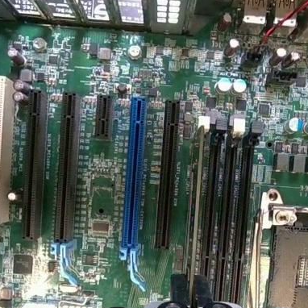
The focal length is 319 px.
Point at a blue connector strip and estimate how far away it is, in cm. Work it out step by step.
Location: (133, 170)
Opposite edges: (131, 280), (133, 97)
Size in the image = sqrt((133 - 131)^2 + (280 - 97)^2) = 183 px
Real size: about 10.6 cm
Depth = focal length * real size / size in the image = 319 * 10.6 / 183 = 18.5 cm
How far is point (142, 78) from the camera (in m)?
0.19
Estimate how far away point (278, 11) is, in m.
0.18
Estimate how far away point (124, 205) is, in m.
0.19
